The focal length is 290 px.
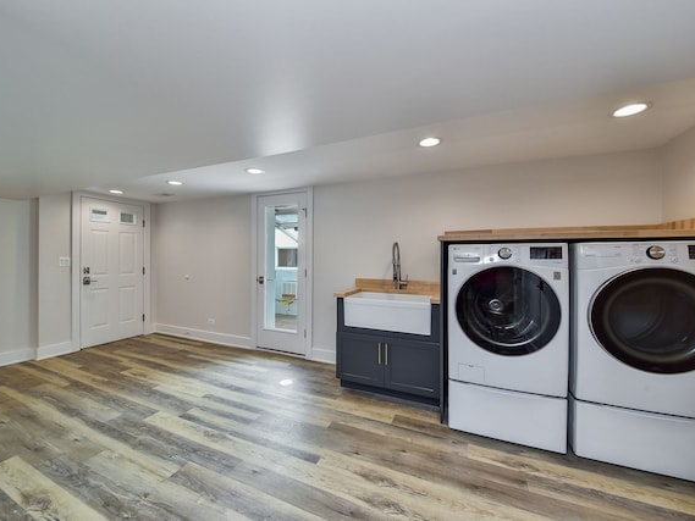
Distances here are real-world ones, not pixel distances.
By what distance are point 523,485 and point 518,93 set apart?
2029 millimetres

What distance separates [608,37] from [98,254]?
5.39m

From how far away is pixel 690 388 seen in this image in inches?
67.9

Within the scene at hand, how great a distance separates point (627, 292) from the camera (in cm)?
185

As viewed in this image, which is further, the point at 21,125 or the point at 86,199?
the point at 86,199

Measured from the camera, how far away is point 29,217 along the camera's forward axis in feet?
11.4

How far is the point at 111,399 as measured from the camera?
2.51m

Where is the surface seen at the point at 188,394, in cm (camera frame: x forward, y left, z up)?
(264, 147, -124)

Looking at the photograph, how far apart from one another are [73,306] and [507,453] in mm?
5070

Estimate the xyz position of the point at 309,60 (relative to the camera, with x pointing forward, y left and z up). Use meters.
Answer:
(1.02, 0.14, 0.69)

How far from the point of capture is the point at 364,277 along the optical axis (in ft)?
11.2

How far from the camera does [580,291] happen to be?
1923 millimetres

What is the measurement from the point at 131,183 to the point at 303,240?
2111 mm

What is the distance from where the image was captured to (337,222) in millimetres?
3566

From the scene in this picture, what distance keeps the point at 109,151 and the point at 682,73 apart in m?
2.96

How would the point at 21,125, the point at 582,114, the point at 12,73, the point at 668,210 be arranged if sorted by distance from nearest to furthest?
the point at 12,73
the point at 21,125
the point at 582,114
the point at 668,210

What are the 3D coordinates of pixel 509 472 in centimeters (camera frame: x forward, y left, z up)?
(180, -96, -126)

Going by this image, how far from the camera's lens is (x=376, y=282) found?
3333 millimetres

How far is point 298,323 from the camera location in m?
3.76

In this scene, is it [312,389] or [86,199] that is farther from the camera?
[86,199]

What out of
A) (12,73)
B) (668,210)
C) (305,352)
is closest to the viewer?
(12,73)

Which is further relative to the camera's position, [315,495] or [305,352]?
[305,352]

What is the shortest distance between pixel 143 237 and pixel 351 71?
4.88m
